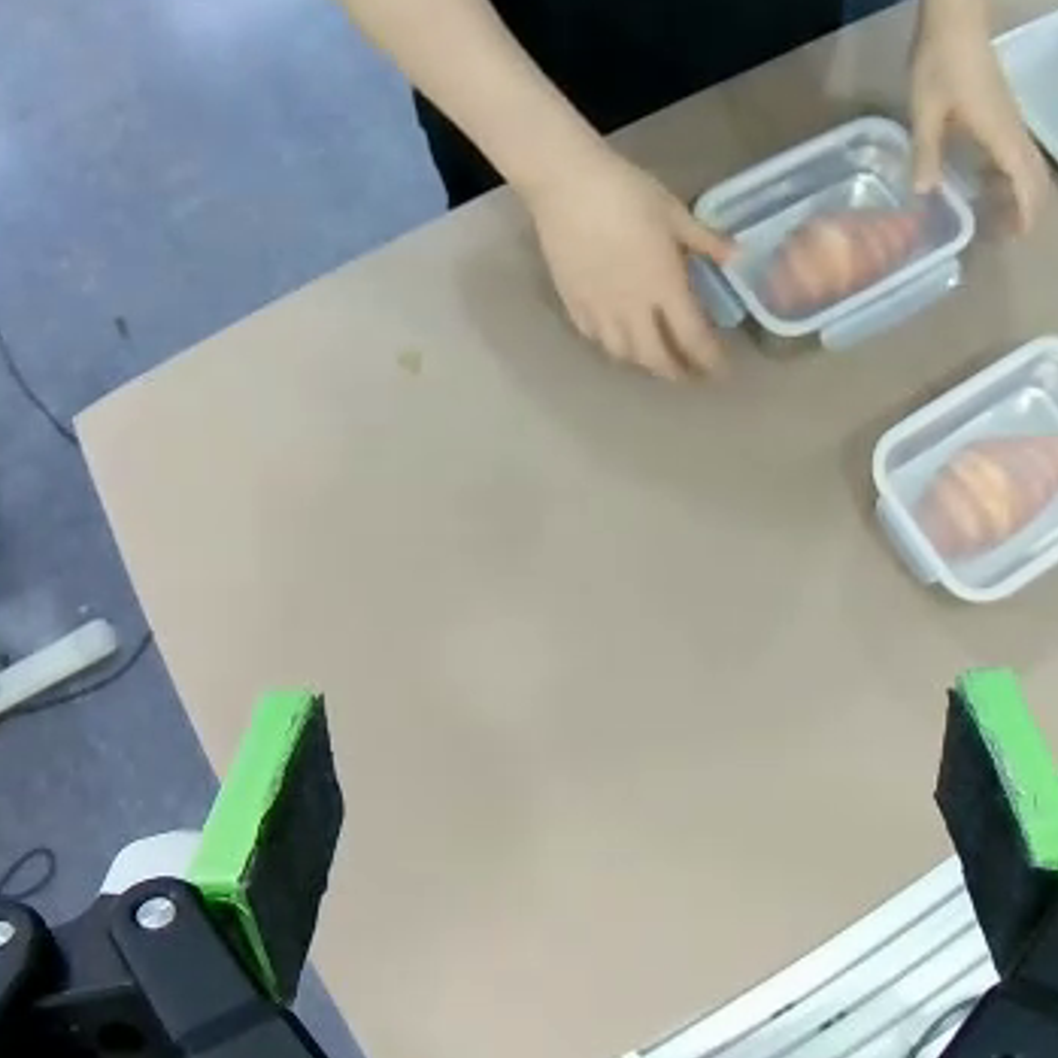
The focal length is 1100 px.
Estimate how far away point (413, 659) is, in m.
0.719
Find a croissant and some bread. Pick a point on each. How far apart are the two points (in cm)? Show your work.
Croissant: at (838, 253), depth ≈ 78.5 cm
Bread: at (998, 480), depth ≈ 72.2 cm
Gap in the image plane ≈ 19.0 cm
Depth gap = 78.5 − 72.2 = 6.3 cm
Distance = √(gap in the image plane² + depth gap²) = √(19.0² + 6.3²) = 20.0 cm
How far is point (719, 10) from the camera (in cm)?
83.5
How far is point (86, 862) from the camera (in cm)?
147.5
